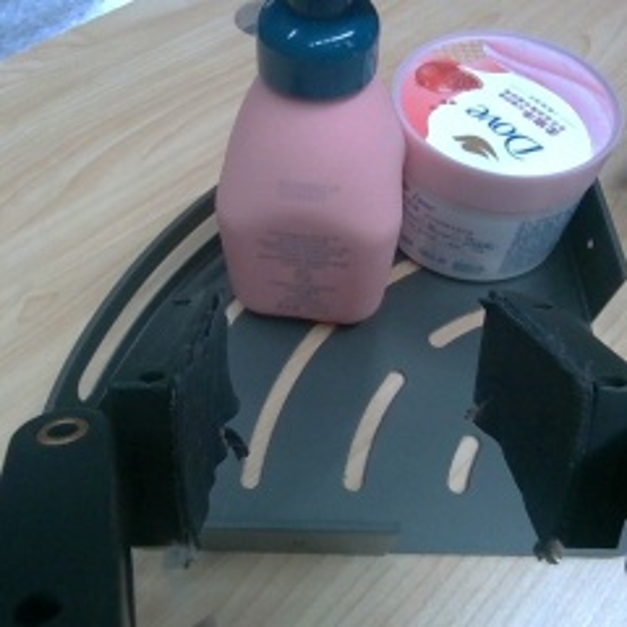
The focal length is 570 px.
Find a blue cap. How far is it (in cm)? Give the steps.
Pixel: (317, 32)
Opposite edges: (259, 49), (377, 49)
Apparent span = 377 - 259 = 118 px
Real span: about 3.5 cm
Depth = focal length * real span / apparent span = 570 * 3.5 / 118 = 16.9 cm
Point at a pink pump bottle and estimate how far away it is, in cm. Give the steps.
Pixel: (309, 199)
Opposite edges: (227, 157), (402, 164)
Apparent span = sqrt((402 - 227)^2 + (164 - 157)^2) = 175 px
Real span: about 6.2 cm
Depth = focal length * real span / apparent span = 570 * 6.2 / 175 = 20.2 cm
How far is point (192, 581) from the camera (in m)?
0.20
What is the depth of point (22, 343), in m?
0.26
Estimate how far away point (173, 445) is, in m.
0.08
